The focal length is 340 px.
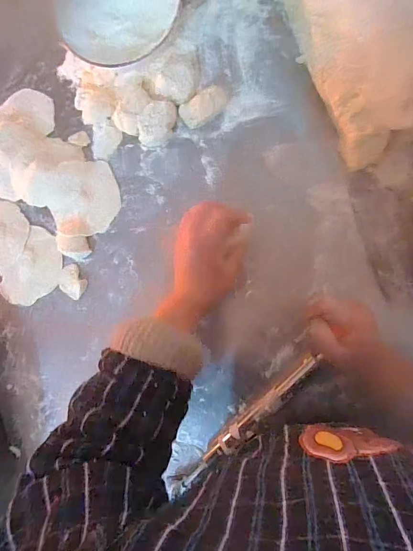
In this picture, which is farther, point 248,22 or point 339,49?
point 248,22

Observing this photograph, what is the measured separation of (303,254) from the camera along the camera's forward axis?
46.1 centimetres

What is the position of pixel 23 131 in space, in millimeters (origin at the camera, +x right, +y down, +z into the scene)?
(-281, -221, 523)

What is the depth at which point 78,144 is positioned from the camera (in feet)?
1.70

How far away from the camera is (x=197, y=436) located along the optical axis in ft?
1.54

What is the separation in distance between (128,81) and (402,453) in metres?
0.55

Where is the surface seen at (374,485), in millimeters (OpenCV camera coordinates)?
(94, 117, 191)

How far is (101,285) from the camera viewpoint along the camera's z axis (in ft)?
1.65

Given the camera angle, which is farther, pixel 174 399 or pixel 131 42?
pixel 131 42

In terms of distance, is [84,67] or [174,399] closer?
[174,399]

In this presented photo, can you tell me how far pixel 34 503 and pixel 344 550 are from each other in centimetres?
20.9

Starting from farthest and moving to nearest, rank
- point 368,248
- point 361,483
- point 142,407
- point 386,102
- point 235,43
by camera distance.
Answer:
point 235,43, point 368,248, point 386,102, point 142,407, point 361,483

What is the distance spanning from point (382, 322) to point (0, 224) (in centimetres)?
56.4

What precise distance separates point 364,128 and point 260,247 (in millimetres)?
189

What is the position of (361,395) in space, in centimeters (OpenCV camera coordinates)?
(19.9, 15.4, 43.6)

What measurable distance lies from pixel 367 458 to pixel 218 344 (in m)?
0.27

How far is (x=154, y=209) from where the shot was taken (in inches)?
19.63

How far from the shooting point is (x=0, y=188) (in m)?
0.53

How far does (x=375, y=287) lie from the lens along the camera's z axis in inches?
17.35

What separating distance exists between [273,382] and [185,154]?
34.2cm

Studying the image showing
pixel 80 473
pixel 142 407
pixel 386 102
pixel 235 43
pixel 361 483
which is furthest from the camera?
pixel 235 43

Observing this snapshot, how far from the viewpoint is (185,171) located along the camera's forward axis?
0.49 m

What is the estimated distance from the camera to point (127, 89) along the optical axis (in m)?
0.49
